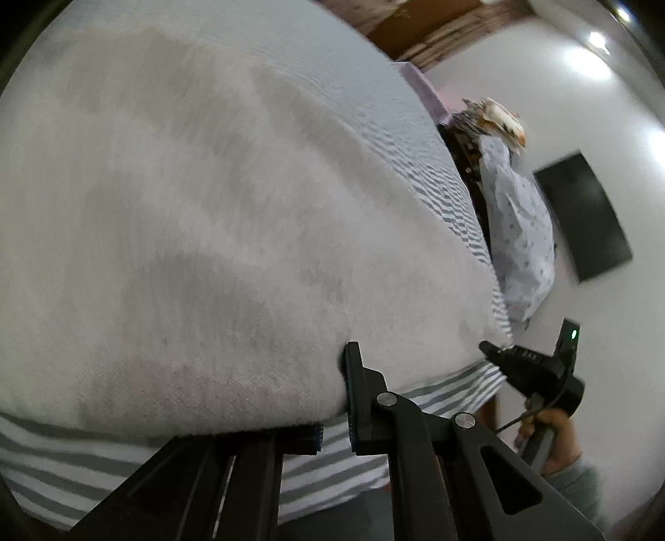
Query: The dotted cloth @ 520,233 or the spot at pixel 214,124: which one is farther away from the camera? Reply in plain English.
Result: The farther one is the dotted cloth @ 520,233.
Query: I want to know how far the pants @ 200,217 is from the camera. Reply in plain English.
Result: Close to 109mm.
Query: What's the depth of the spot at pixel 477,236 in this frame? Reply in plain English.
Result: Approximately 581mm.
Query: How much is the distance from the spot at pixel 136,249 to the spot at pixel 477,236? Reply in plain English.
Result: 684mm or so.
Query: What distance separates the spot at pixel 419,81 from the camera? Reply in plain English.
Result: The spot at pixel 419,81 sits about 1848mm away.
